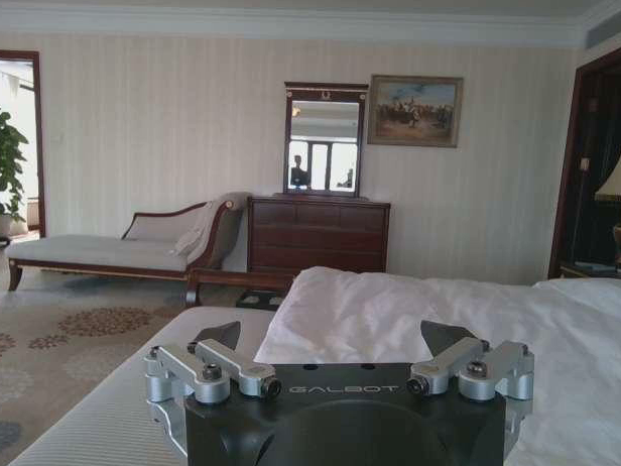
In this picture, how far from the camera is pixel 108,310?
2.84m.
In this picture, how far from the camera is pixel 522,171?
3.55m.
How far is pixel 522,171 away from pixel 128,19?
3.77m.
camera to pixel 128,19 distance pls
3.53m.
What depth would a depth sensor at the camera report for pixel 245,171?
3.67m.
